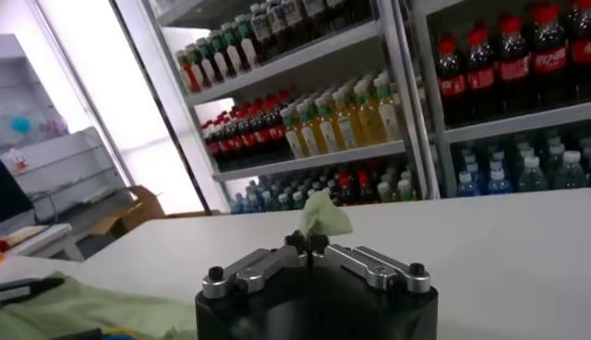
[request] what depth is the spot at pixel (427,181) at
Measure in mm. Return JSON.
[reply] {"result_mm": 872}
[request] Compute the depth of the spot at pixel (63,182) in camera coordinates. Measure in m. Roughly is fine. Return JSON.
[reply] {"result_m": 2.78}
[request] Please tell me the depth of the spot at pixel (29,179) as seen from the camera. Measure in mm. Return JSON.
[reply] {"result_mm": 2611}
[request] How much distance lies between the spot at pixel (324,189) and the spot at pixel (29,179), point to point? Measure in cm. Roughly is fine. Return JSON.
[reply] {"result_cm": 281}
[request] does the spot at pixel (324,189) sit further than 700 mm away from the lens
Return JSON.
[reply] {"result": true}
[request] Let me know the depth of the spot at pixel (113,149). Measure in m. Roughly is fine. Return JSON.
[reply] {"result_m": 2.92}
